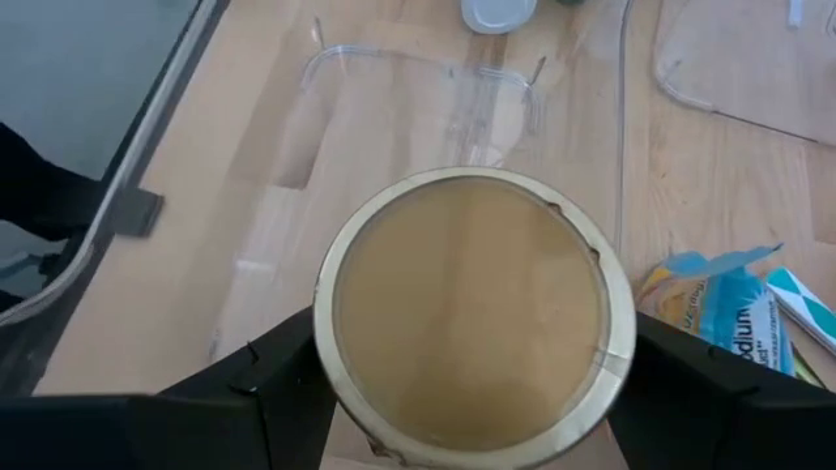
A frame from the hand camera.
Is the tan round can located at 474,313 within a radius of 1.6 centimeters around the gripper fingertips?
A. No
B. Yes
A
